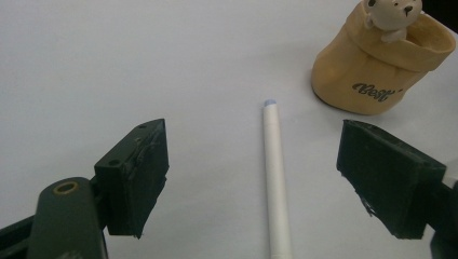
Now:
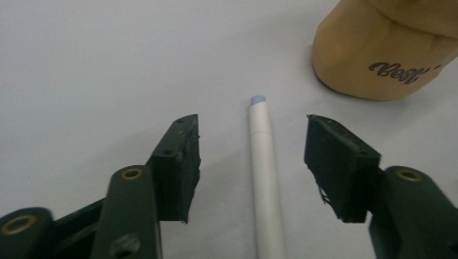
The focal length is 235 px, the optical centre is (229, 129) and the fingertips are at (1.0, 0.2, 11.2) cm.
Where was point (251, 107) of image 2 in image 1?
[264, 107]
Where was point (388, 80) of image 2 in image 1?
[366, 97]
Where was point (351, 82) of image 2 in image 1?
[340, 97]
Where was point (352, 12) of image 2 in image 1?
[342, 46]
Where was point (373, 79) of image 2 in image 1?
[355, 95]
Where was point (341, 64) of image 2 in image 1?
[333, 83]
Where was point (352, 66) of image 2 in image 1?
[341, 85]
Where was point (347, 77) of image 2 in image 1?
[337, 93]
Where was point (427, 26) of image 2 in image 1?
[391, 60]
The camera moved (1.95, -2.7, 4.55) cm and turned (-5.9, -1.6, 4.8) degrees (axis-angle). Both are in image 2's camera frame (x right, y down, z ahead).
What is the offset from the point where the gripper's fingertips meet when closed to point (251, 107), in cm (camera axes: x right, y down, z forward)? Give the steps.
Match in image 1: (264, 107)
Lens distortion: small
With the camera's turn undone = (264, 107) rotated by (5.9, 1.6, -4.8) degrees = (268, 79)
Parallax in y = 79 − 107 = -28 px
Pixels from centre = 79 − 129 = -50 px
Depth = (focal length × move down − pixels from centre × move ahead) / parallax = (235 × (-2.7) − (-50) × 4.55) / (-28) = (-634.5 − (-227.5)) / (-28) = -407 / (-28) = 14.5 cm
Right of the camera = (x − centre x) × depth / focal length = (251 − 229) × 14.5 / 235 = 1.4 cm
Down from the camera = (y − centre y) × depth / focal length = (107 − 129) × 14.5 / 235 = -1.4 cm
Offset = (right, down, depth) − fingertips = (1.4, -1.4, 14.5) − (1.0, 0.2, 11.2) = (0.4, -1.6, 3.3) cm
Would the fingertips close on that exact spot? no
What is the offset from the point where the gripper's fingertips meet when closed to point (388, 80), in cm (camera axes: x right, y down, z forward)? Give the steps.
Match in image 1: (366, 97)
Lens distortion: small
With the camera's turn undone = (366, 97) rotated by (5.9, 1.6, -4.8) degrees = (374, 59)
Parallax in y = 59 − 80 = -21 px
Pixels from centre = 59 − 129 = -70 px
Depth = (focal length × move down − pixels from centre × move ahead) / parallax = (235 × (-2.7) − (-70) × 4.55) / (-21) = (-634.5 − (-318.5)) / (-21) = -316 / (-21) = 15.0 cm
Right of the camera ≈ 10.3 cm
Down from the camera ≈ -3.2 cm
Offset = (right, down, depth) − fingertips = (10.3, -3.2, 15.0) − (1.0, 0.2, 11.2) = (9.3, -3.4, 3.8) cm
Would the fingertips close on that exact spot? no
